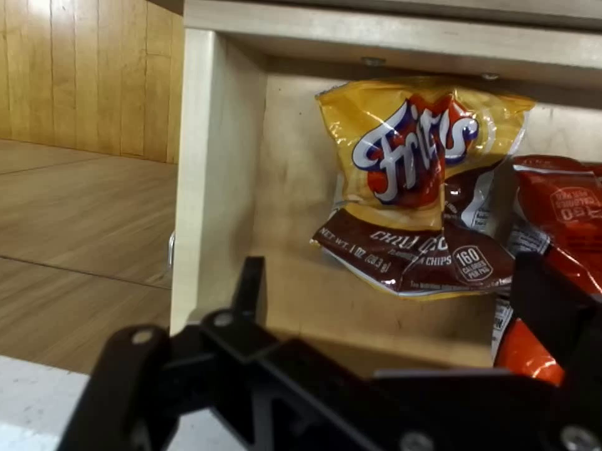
(1) I want to know how far pixel (x=52, y=289) is from the camera.
A) 57.8 inches
B) 28.2 inches
C) 118.3 inches
D) 13.8 inches
Solution: D
(2) For this image, determine the depth of pixel (x=353, y=197).
A) 6.1 inches
B) 10.4 inches
C) 29.7 inches
D) 17.6 inches
Solution: B
(3) How far is pixel (x=29, y=388) from me, looking through this camera?
A) 1.6 inches
B) 3.4 inches
C) 7.5 inches
Solution: C
(4) Find the distance between pixel (x=374, y=139) and the camera.
A) 9.7 inches
B) 3.6 inches
C) 16.0 inches
D) 5.9 inches
Solution: A
(5) How far does the camera sit from pixel (x=567, y=384)?
A) 1.5 inches
B) 0.7 inches
C) 3.2 inches
Solution: C
(6) Checking: how far is pixel (x=505, y=93) from my camera right now?
A) 9.4 inches
B) 3.2 inches
C) 1.8 inches
D) 5.5 inches
Solution: A
(7) Measure the straight-line distance from pixel (x=29, y=388) to pixel (x=52, y=289).
A) 7.0 inches
B) 14.7 inches
C) 31.2 inches
Solution: A
